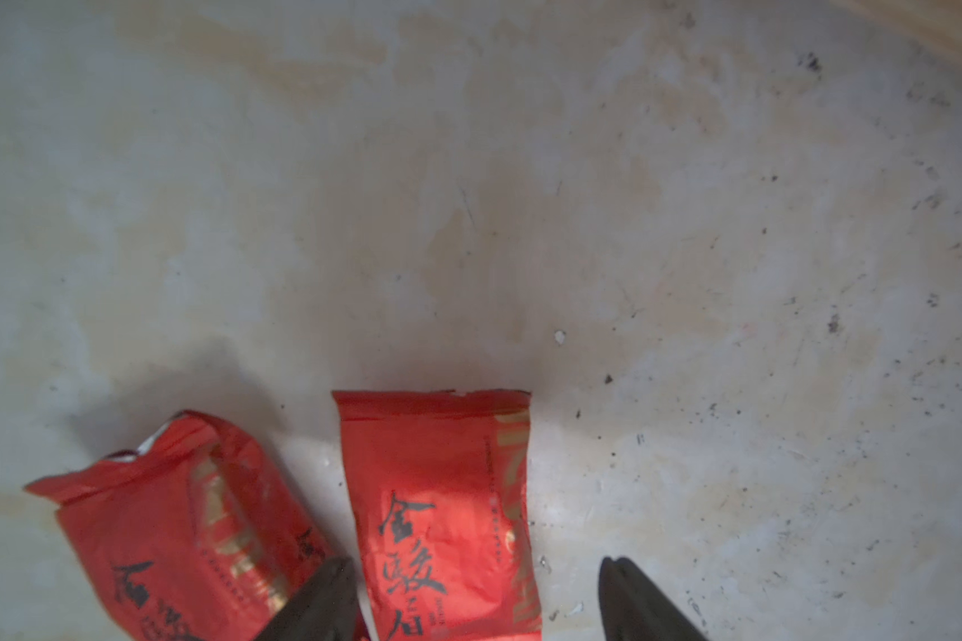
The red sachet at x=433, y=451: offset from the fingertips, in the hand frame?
The gripper-frame move from the fingertips to the red sachet at x=433, y=451 is 0.9 cm to the left, 1.9 cm up and 1.9 cm forward.
